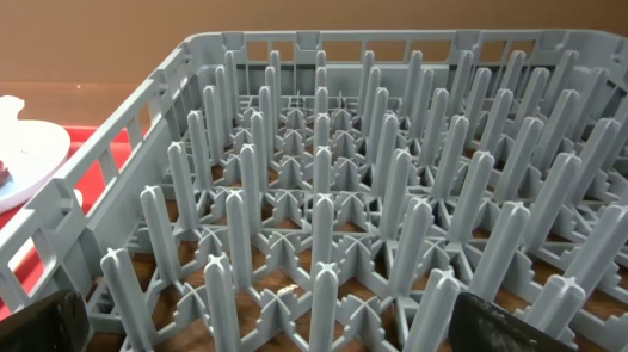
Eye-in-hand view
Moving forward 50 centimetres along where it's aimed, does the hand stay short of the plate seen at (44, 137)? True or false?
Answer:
False
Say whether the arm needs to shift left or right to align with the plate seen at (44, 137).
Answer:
Left, I think.
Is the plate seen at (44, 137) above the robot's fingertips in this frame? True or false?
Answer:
True.
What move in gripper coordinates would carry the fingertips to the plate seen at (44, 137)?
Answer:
You'd move 25.2 centimetres to the left, 7.9 centimetres down and 33.8 centimetres forward.
